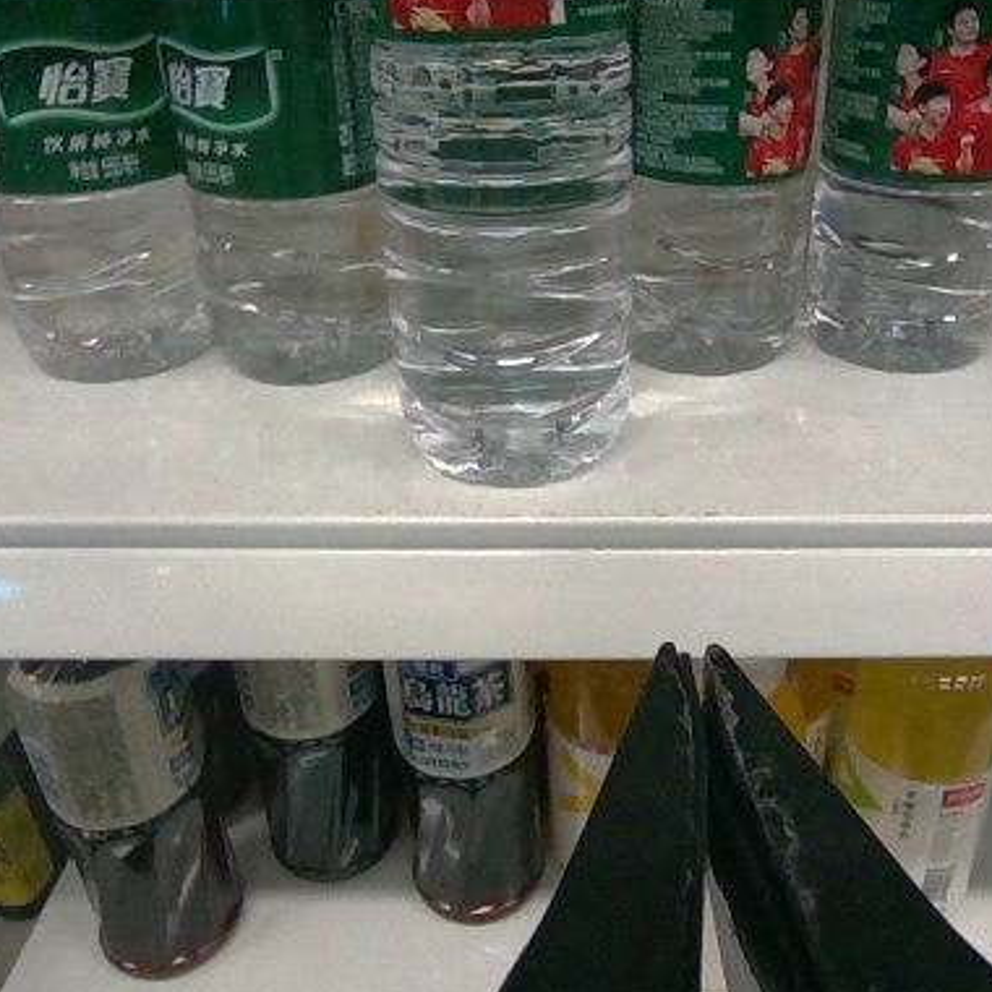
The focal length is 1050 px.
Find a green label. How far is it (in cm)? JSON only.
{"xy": [721, 53], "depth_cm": 28.2}
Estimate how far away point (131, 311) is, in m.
0.33
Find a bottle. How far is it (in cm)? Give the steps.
Pixel: (502, 113)
Edge pixels: (377, 140), (628, 137)
Span in pixels = sqrt((628 - 377)^2 + (140 - 137)^2) = 251 px
Real span ≈ 5.8 cm
Distance from the camera = focal length * real span / span in pixels = 1050 * 5.8 / 251 = 24.3 cm
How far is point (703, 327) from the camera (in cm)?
33.0
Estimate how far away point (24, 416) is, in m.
0.31
